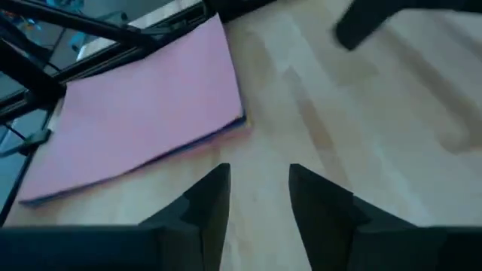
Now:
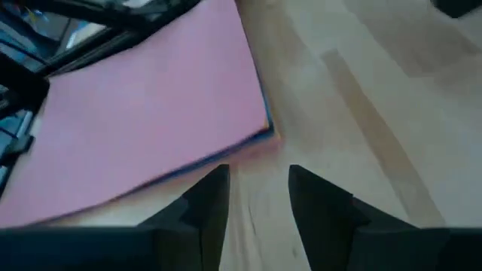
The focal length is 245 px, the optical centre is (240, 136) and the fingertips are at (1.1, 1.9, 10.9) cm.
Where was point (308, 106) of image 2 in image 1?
[271, 105]
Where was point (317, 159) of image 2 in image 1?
[275, 141]
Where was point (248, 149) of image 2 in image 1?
[228, 133]
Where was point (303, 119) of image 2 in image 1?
[267, 114]
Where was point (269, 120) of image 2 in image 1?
[243, 111]
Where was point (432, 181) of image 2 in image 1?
[342, 152]
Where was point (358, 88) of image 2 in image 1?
[305, 93]
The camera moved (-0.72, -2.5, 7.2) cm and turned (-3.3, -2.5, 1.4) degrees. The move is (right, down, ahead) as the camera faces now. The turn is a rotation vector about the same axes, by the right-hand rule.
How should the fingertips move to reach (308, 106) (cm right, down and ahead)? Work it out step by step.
Match in image 1: (271, 105)
Lens distortion: small
Without the rotation = (271, 105) rotated by (3.3, 2.5, -1.4) degrees = (281, 89)
Disparity in x = 281 - 308 = -27 px
Pixels from centre = 281 - 240 = 41 px
Depth = (focal length * move right - pixels from centre * move ahead) / disparity = (245 * (-0.72) - 41 * 7.2) / (-27) = (-176.4 - 295.2) / (-27) = -471.6 / (-27) = 17.5 cm
Right of the camera = (x - centre x) * depth / focal length = (308 - 240) * 17.5 / 245 = 4.9 cm
Down from the camera = (y - centre y) * depth / focal length = (106 - 136) * 17.5 / 245 = -2.1 cm
From the fingertips = (right, down, depth) - fingertips = (4.9, -2.1, 17.5) - (1.1, 1.9, 10.9) = (3.8, -4.0, 6.6) cm
Between the fingers? no
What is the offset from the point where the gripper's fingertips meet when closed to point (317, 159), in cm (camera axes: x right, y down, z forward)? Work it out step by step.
Match in image 1: (275, 141)
Lens distortion: small
Without the rotation = (275, 141) rotated by (3.3, 2.5, -1.4) degrees = (286, 126)
Disparity in y = 126 - 159 = -33 px
Pixels from centre = 126 - 136 = -10 px
Depth = (focal length * move down - pixels from centre * move ahead) / disparity = (245 * (-2.5) - (-10) * 7.2) / (-33) = (-612.5 - (-72)) / (-33) = -540.5 / (-33) = 16.4 cm
Right of the camera = (x - centre x) * depth / focal length = (317 - 240) * 16.4 / 245 = 5.2 cm
Down from the camera = (y - centre y) * depth / focal length = (159 - 136) * 16.4 / 245 = 1.5 cm
From the fingertips = (right, down, depth) - fingertips = (5.2, 1.5, 16.4) - (1.1, 1.9, 10.9) = (4.1, -0.4, 5.5) cm
Between the fingers? no
